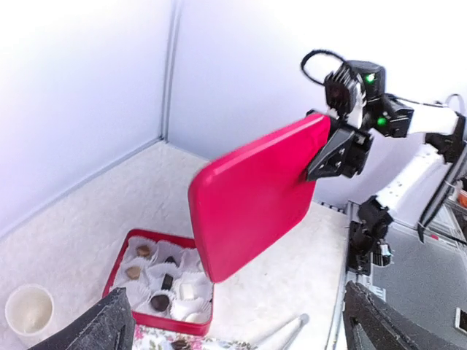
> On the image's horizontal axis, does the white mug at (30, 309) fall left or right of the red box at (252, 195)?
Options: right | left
left
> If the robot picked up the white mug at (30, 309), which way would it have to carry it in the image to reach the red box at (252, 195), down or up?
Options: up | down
up
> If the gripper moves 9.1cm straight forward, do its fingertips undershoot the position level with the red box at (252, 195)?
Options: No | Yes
Yes
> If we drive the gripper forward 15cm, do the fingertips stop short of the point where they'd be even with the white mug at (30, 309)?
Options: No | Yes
No
